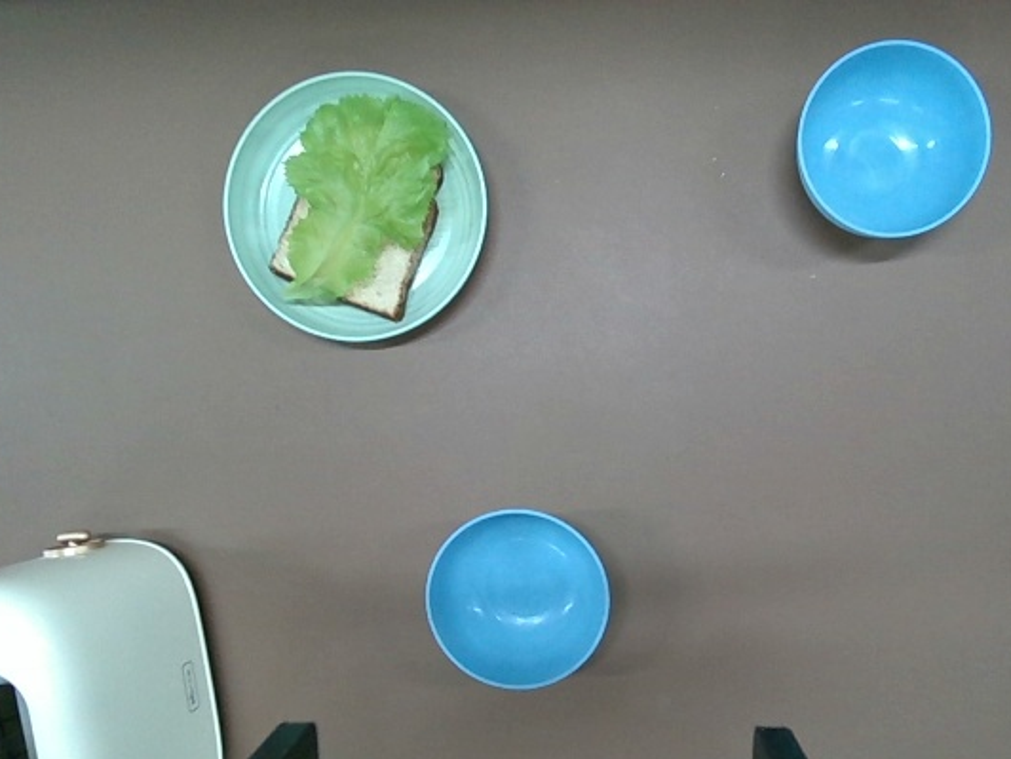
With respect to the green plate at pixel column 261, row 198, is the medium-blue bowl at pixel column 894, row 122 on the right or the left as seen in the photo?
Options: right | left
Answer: right
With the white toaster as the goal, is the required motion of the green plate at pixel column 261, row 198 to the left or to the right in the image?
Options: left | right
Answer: left
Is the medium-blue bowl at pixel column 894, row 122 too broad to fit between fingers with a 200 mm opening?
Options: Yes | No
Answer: No
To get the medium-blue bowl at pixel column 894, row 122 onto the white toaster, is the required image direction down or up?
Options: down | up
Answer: down
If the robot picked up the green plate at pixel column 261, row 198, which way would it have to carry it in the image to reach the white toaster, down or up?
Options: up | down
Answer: down
